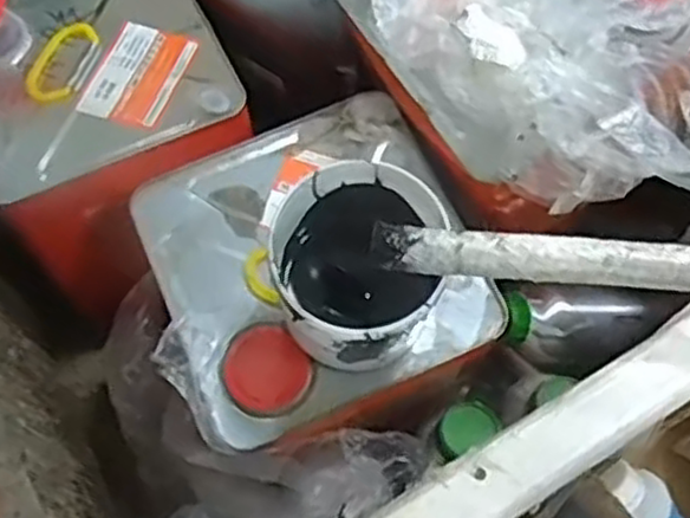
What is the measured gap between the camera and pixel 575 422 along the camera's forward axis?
0.511 meters

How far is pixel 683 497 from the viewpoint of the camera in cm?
99.0

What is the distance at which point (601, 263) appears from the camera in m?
0.481

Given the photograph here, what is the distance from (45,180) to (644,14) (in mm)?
489

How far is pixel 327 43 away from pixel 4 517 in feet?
1.700

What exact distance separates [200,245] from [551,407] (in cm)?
30.5

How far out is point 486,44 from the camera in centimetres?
54.9

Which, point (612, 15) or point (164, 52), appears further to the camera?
point (164, 52)

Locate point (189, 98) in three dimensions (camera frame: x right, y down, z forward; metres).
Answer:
(-0.138, -0.142, 0.743)

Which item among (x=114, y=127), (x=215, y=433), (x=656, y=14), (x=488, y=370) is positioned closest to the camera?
(x=656, y=14)

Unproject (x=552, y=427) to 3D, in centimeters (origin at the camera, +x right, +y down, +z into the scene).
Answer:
(12.8, 10.4, 51.3)

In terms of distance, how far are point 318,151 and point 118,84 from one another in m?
0.207

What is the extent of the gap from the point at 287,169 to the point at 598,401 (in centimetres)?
31.7

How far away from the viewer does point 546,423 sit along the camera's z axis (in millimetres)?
516

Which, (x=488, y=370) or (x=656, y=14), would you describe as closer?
(x=656, y=14)

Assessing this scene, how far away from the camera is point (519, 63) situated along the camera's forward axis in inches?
21.92

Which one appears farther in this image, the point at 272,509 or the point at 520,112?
the point at 272,509

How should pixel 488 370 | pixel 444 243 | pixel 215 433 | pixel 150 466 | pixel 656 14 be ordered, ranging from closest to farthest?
pixel 444 243 < pixel 656 14 < pixel 215 433 < pixel 150 466 < pixel 488 370

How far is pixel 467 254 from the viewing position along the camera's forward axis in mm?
489

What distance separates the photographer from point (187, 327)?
2.098 ft

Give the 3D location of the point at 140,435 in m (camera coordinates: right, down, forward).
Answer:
(-0.194, 0.167, 0.793)

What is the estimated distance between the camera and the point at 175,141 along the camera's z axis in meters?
0.733

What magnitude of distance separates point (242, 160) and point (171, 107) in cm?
10.0
